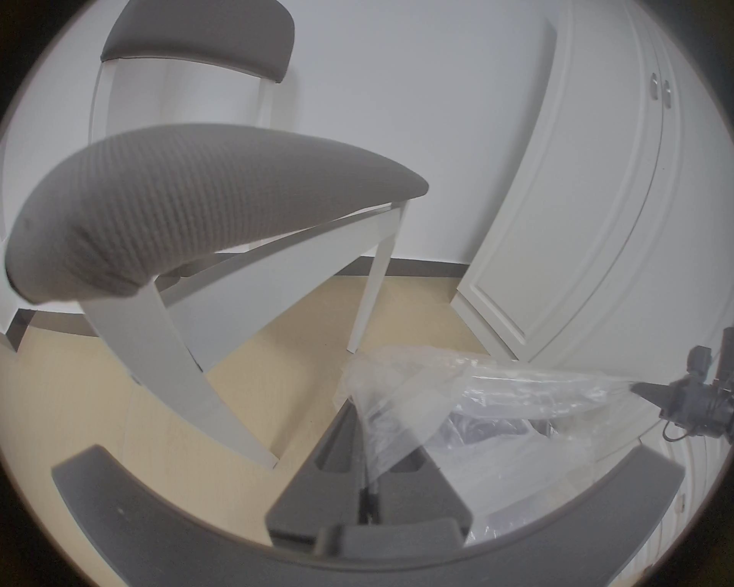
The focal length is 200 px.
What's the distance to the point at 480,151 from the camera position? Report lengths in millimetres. Around 616mm.
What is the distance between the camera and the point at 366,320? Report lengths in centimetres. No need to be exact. Around 45cm.
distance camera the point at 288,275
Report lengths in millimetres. Around 118mm.
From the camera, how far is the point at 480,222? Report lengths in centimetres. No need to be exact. Around 86cm.
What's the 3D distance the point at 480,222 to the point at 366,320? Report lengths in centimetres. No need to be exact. Around 81cm.
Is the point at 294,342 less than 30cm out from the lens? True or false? False.
